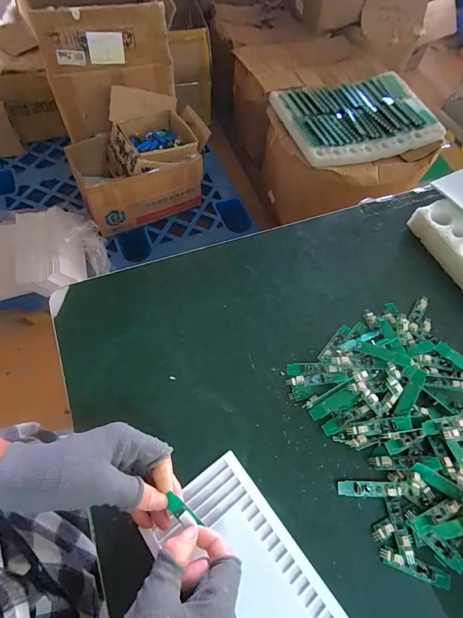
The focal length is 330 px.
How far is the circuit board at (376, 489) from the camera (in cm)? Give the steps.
Opposite edges: (337, 488), (407, 490)
True size ≈ 7.1 cm
Size in pixels = √((407 − 337)² + (490 − 488)²) = 70 px
Distance = focal length × true size / size in pixels = 330 × 7.1 / 70 = 33.5 cm
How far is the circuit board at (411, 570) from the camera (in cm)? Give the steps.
Opposite edges: (378, 551), (450, 584)
True size ≈ 7.3 cm
Size in pixels = √((450 − 378)² + (584 − 551)²) = 79 px
Distance = focal length × true size / size in pixels = 330 × 7.3 / 79 = 30.5 cm
